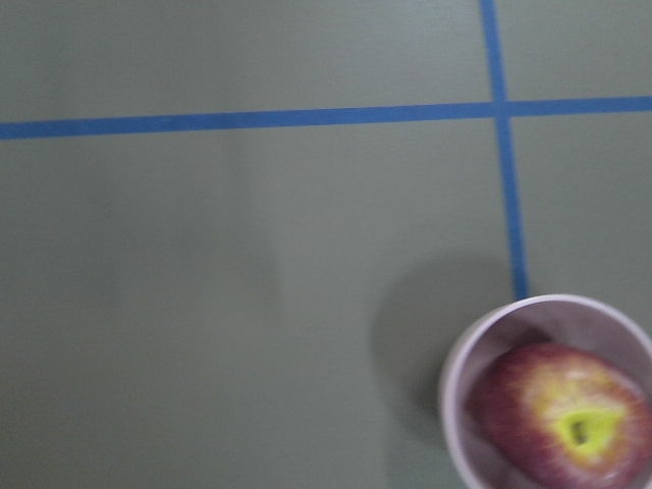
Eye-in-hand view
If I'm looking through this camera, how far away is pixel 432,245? Around 0.297 meters.
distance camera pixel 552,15 Approximately 0.311 meters.
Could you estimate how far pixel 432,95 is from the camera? The camera is 0.302 meters from pixel 432,95.
